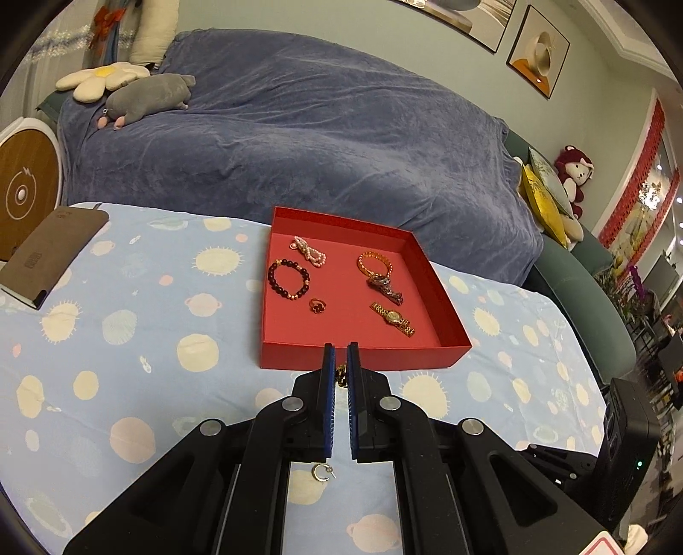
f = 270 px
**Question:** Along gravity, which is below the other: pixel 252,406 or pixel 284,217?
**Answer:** Pixel 252,406

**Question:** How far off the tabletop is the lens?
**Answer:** 24.3 centimetres

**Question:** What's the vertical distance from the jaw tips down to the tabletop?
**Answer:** 13.2 centimetres

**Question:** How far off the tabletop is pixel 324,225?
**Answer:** 2.6 centimetres

